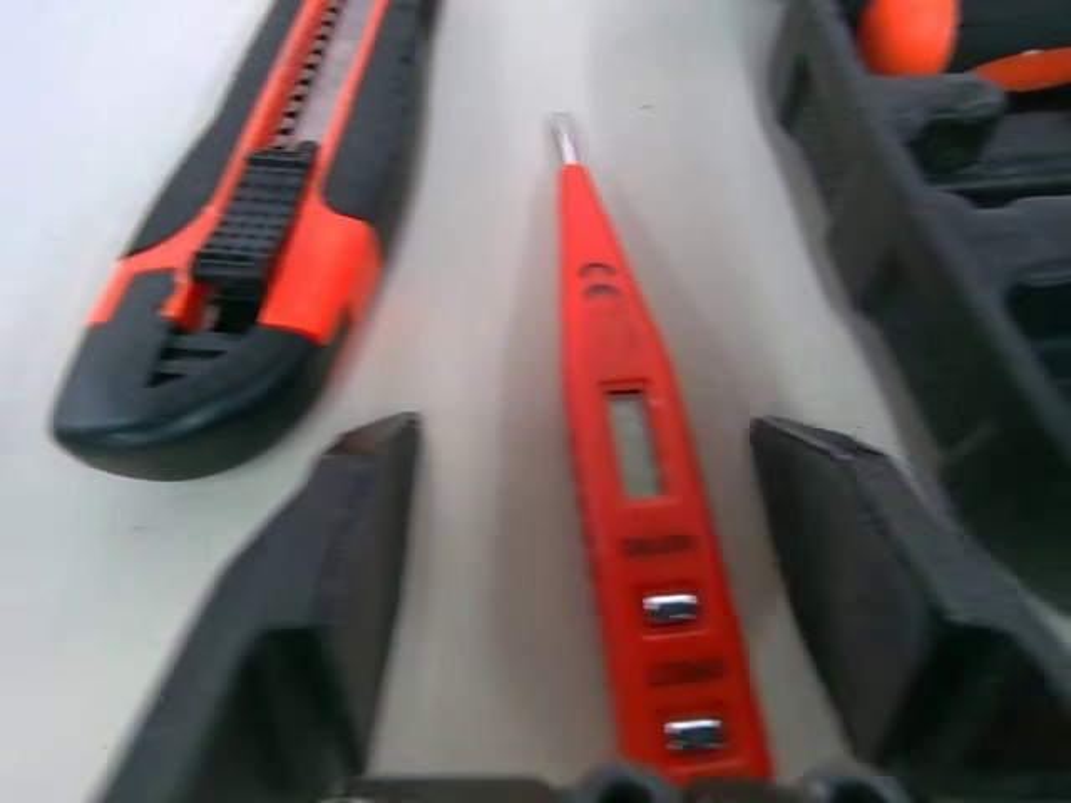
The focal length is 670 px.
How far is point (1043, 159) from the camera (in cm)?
10.9
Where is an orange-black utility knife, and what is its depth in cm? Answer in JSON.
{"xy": [253, 253], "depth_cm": 9.8}
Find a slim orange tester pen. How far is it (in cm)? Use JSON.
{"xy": [635, 450], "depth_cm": 9.1}
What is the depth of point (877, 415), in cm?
10.2
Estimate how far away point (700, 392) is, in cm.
10.3
